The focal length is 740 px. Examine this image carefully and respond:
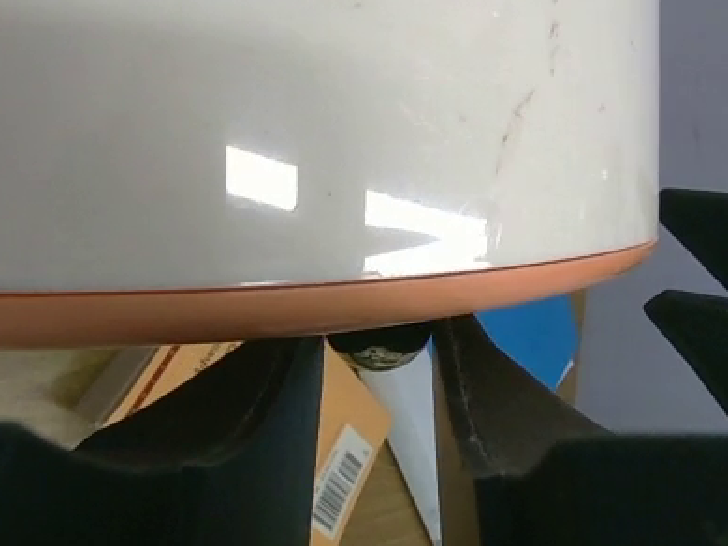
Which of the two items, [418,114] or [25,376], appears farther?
[25,376]

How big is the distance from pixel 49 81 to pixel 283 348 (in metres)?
0.05

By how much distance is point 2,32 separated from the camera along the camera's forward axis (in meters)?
0.07

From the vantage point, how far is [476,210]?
9.0 cm

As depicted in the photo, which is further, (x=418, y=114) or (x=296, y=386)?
(x=296, y=386)

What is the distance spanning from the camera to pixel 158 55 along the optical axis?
0.233 feet

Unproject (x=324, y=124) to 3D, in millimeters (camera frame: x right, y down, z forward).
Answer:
(-4, -16, 78)

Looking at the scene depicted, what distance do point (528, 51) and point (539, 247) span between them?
0.03m

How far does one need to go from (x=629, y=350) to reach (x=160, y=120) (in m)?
0.72

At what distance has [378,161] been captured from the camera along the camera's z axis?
0.08 m

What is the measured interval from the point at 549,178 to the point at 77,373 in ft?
0.93

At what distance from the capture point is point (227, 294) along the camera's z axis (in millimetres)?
78

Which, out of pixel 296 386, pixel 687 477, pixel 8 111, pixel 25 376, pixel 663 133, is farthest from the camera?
pixel 663 133

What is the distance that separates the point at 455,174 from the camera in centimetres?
8.7

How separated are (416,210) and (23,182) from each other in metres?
0.04

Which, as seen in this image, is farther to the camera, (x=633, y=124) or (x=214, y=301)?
(x=633, y=124)

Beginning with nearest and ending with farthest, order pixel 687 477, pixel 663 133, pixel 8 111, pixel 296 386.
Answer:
pixel 687 477 → pixel 8 111 → pixel 296 386 → pixel 663 133

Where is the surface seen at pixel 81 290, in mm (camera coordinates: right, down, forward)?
(-28, 2, 74)

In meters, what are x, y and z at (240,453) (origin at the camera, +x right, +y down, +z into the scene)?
(-0.012, 0.018, 0.074)

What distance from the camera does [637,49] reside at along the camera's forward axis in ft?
0.36

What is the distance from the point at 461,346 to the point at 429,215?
0.03m

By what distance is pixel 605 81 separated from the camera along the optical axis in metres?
0.10

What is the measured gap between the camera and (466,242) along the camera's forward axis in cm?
8.9
